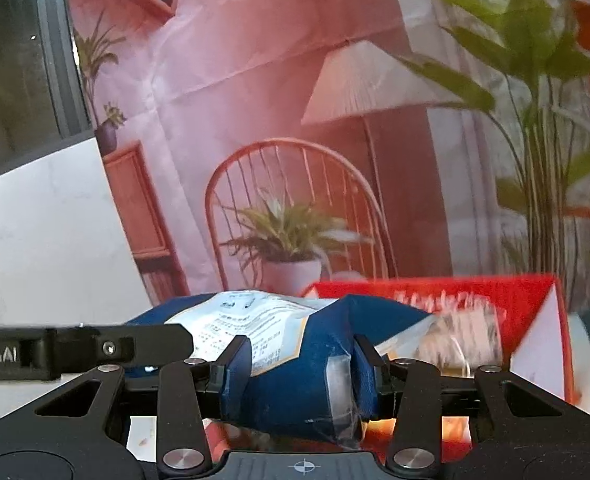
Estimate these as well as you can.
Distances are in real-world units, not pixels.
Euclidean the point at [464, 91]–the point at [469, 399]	59.2 centimeters
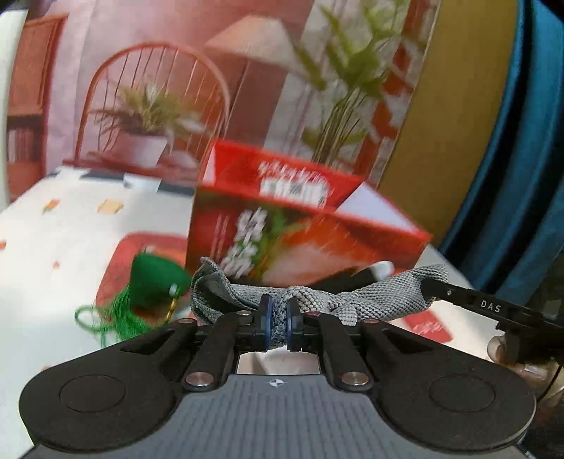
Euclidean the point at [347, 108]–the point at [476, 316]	60.3 centimeters
